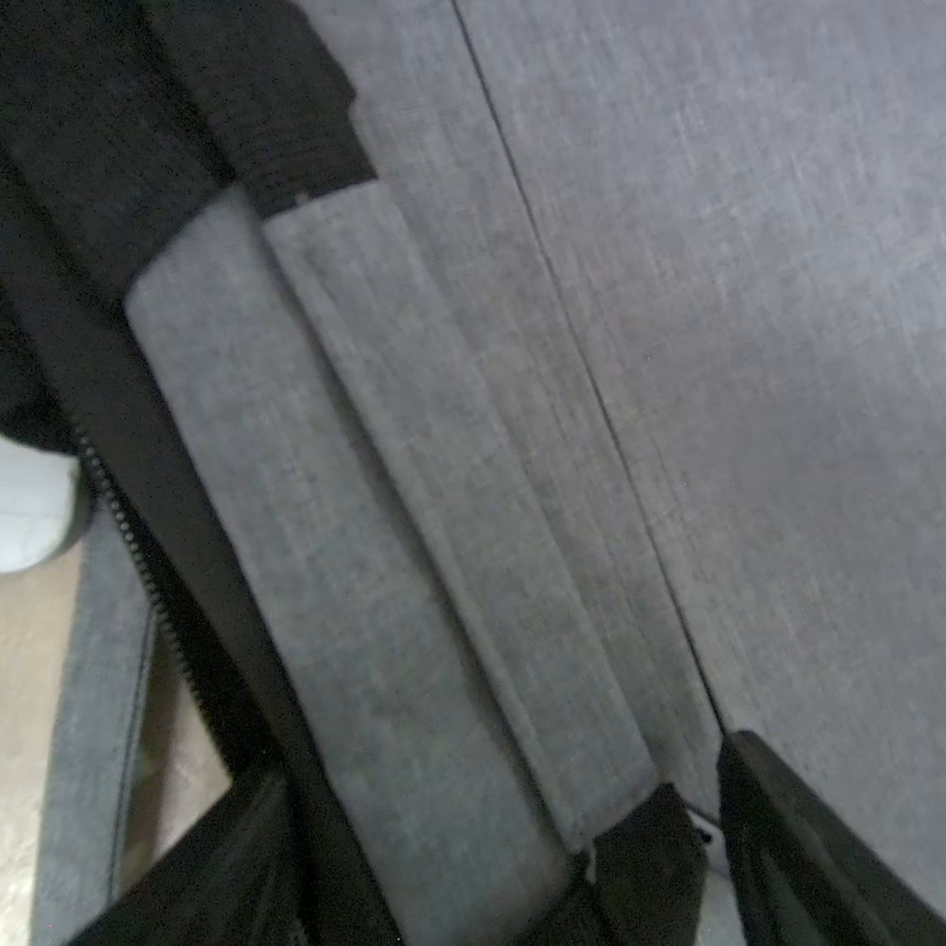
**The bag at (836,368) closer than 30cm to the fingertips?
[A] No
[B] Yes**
B

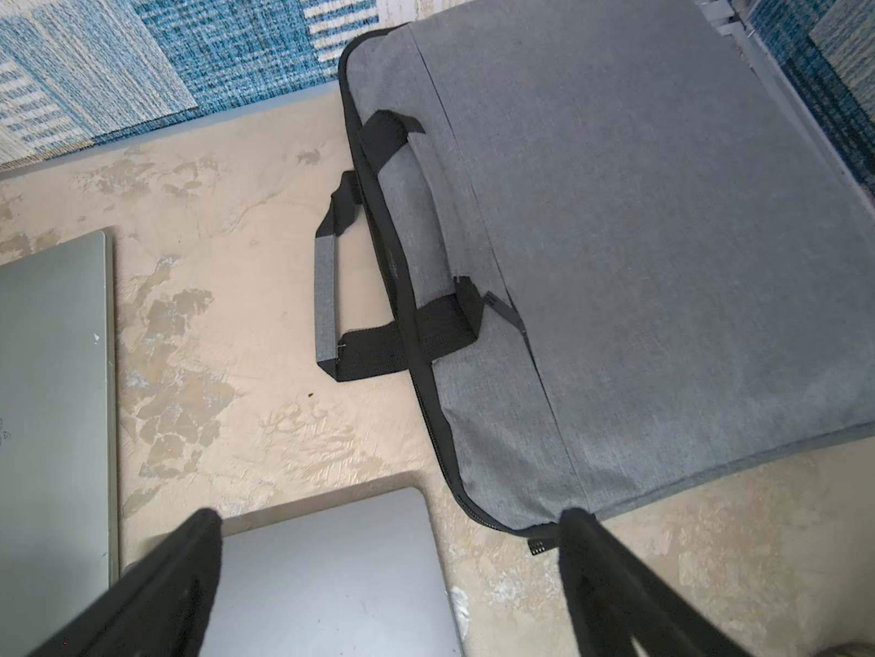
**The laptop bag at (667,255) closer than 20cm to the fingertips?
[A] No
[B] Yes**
A

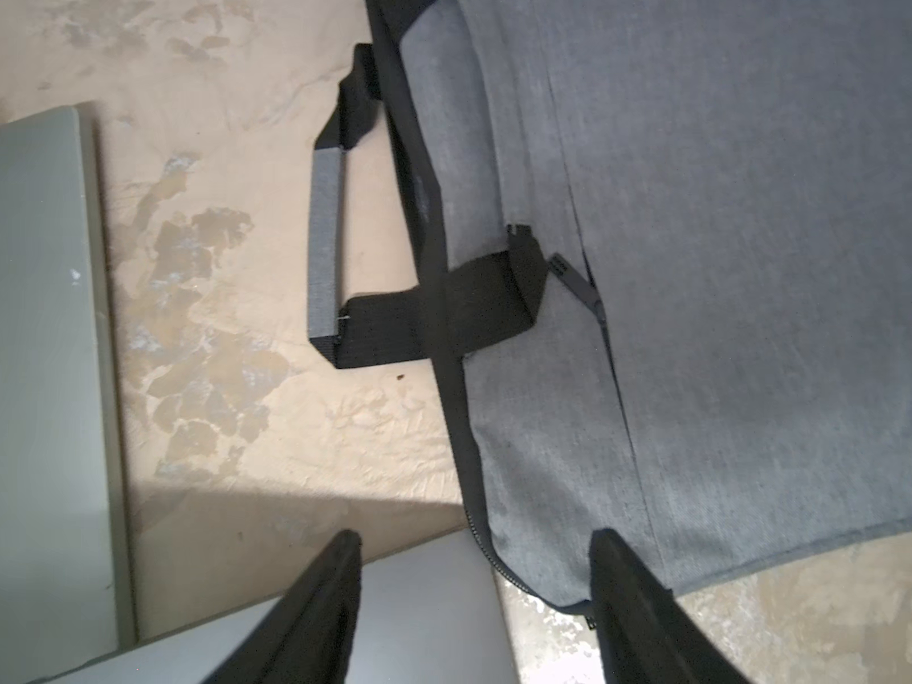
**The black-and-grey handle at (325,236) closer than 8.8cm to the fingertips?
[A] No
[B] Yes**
A

